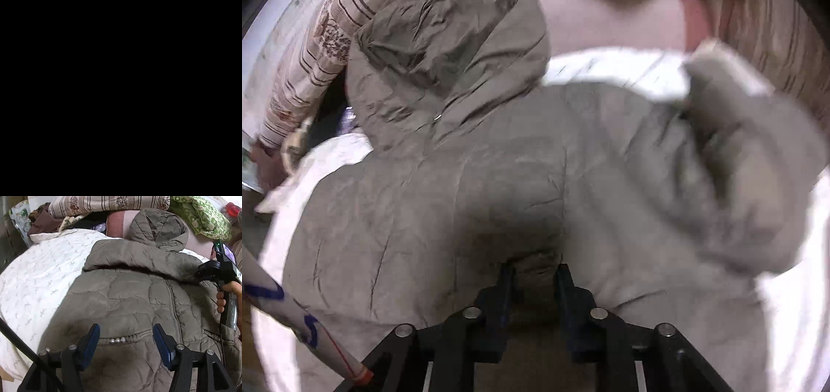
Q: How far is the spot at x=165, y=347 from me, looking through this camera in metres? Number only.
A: 0.071
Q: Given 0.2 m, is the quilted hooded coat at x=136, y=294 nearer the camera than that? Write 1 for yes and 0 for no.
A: 0
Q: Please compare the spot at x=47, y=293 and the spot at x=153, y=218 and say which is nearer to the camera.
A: spot at x=47, y=293
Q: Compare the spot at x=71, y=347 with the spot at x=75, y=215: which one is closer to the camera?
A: spot at x=71, y=347
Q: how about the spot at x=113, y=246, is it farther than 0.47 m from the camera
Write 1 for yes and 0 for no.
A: 0
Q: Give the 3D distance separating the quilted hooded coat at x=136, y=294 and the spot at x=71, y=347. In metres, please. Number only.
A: 0.193
